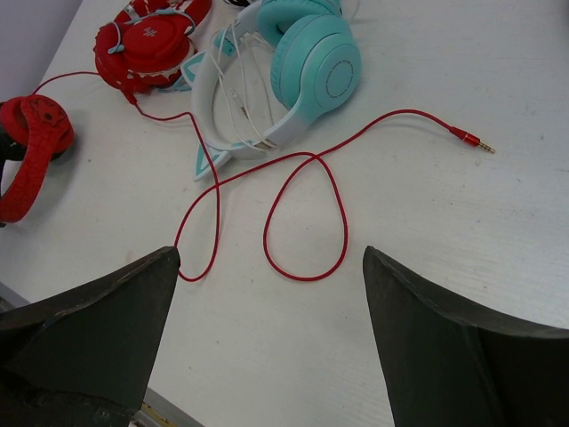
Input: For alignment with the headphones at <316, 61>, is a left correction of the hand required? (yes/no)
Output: no
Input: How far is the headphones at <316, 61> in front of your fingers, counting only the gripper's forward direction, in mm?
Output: Approximately 202 mm.
